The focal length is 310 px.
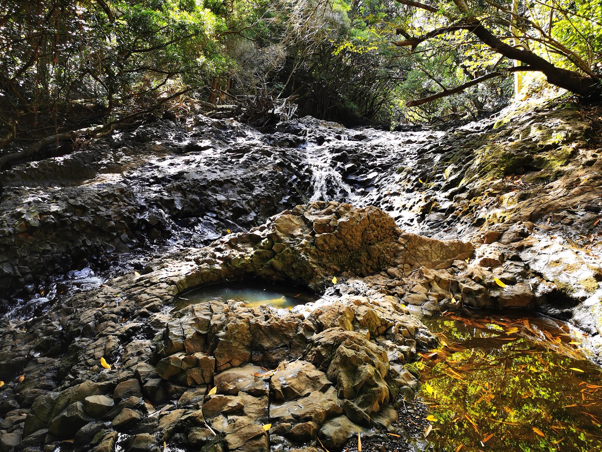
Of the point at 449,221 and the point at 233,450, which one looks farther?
the point at 449,221

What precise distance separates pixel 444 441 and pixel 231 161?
7.38m

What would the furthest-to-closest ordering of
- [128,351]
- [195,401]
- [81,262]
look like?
[81,262]
[128,351]
[195,401]

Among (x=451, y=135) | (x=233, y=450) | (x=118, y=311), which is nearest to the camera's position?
(x=233, y=450)

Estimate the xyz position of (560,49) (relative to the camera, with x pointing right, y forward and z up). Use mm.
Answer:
(4731, 5586, 3206)

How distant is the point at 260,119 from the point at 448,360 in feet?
39.3

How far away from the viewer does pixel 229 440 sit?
1.92m

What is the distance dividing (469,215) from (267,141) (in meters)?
7.10

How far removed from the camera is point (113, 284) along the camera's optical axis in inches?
169

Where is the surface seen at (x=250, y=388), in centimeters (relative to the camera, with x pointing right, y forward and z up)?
(-38, 230, -121)

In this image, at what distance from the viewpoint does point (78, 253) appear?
17.0 ft

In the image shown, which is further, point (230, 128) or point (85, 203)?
point (230, 128)

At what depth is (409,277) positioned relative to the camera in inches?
170

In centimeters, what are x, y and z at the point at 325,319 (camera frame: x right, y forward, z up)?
(24, 301, -91)

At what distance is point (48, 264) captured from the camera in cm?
482

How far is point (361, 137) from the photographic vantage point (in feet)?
38.7

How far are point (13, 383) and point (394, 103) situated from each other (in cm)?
2127

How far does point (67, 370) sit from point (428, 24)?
32.6ft

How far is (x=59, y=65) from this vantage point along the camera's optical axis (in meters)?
5.21

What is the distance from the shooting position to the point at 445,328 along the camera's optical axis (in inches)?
132

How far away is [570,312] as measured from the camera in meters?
3.29

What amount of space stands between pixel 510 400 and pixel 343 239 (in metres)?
2.87
